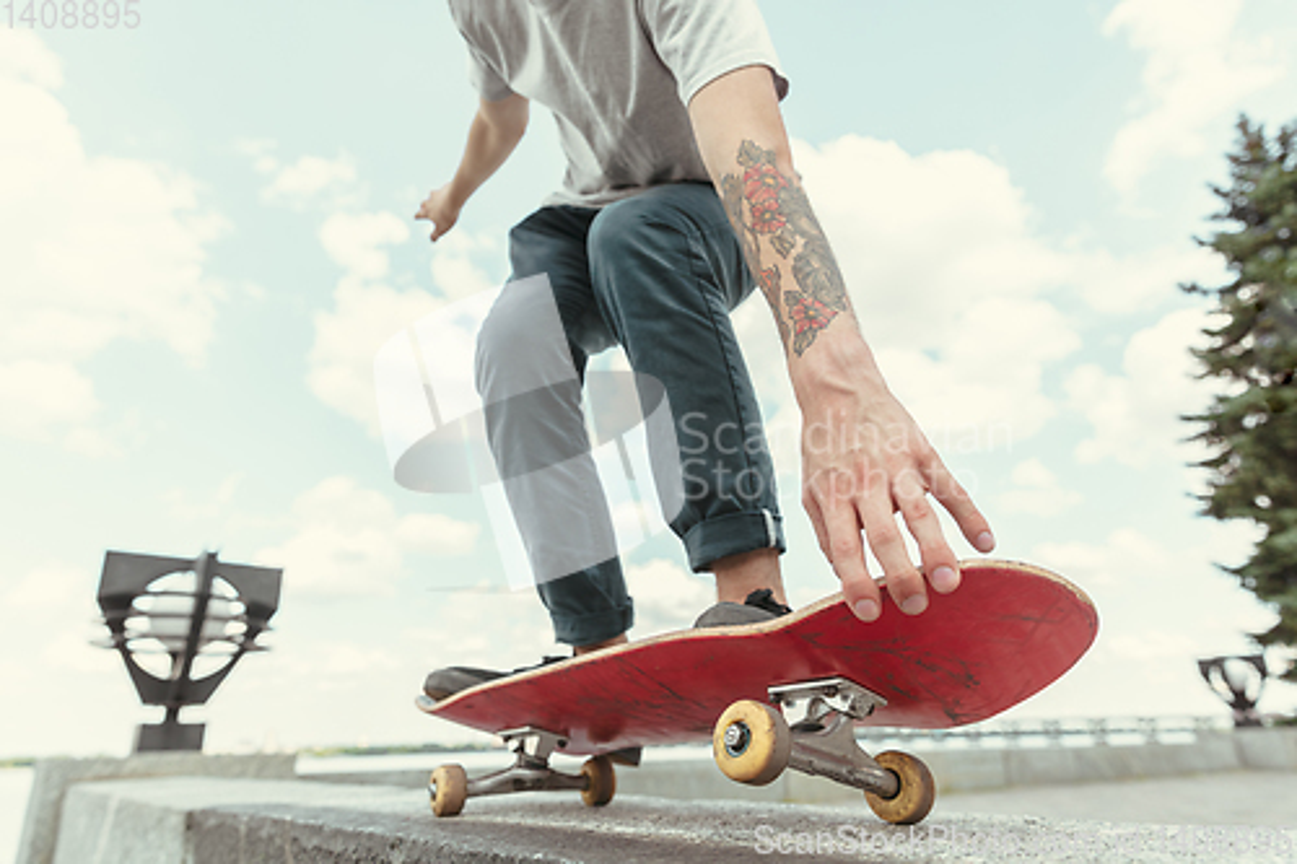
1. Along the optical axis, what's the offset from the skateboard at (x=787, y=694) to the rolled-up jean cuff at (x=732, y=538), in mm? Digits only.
119
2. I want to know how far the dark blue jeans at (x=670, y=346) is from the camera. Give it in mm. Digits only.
860
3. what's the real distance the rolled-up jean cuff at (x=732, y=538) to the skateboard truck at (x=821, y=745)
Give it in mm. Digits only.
217
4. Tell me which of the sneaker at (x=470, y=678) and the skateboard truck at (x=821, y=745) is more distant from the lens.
sneaker
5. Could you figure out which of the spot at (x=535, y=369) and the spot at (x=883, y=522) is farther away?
spot at (x=535, y=369)
